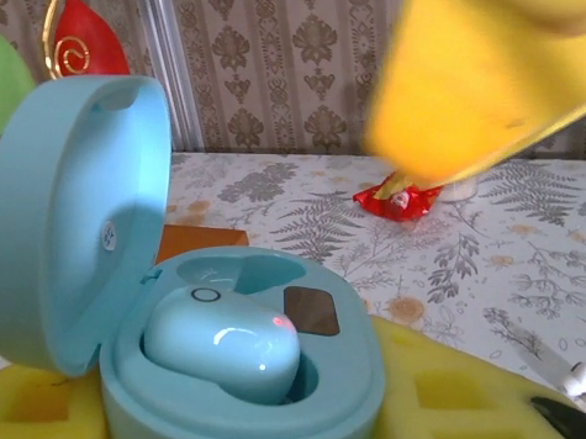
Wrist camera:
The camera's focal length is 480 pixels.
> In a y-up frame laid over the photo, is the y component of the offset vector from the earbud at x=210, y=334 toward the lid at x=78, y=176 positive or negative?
positive
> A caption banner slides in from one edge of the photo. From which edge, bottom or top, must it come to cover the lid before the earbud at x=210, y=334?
top
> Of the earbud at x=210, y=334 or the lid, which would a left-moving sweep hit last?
the lid
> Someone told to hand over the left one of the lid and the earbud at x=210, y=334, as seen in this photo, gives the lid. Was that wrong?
no
